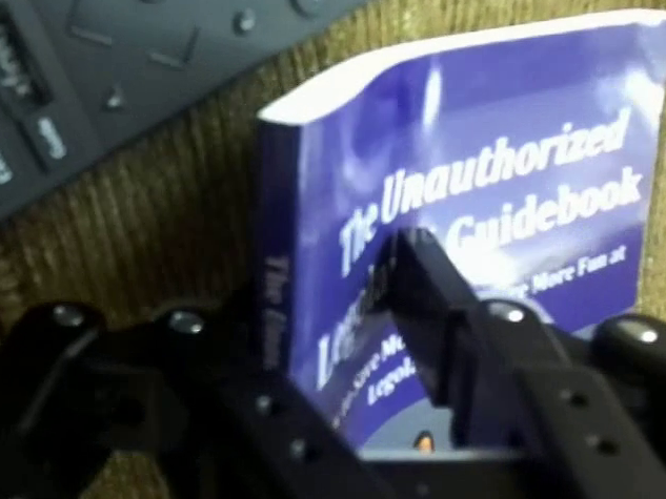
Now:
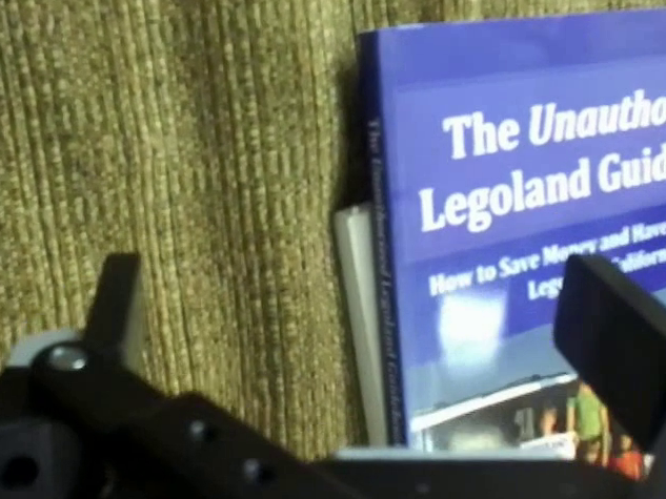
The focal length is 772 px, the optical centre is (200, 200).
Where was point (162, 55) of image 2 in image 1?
out of view
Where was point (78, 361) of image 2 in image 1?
on the gripper
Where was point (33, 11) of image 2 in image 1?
out of view
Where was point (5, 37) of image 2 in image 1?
out of view
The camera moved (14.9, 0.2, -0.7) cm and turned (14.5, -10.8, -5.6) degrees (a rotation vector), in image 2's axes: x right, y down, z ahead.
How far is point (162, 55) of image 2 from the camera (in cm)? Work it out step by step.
Match in image 1: out of view, so can't triangulate
Depth by eye ≈ 18.2 cm
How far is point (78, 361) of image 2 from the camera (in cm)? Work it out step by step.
Match in image 1: it moves with the camera, so can't triangulate
Depth by eye ≈ 11.4 cm
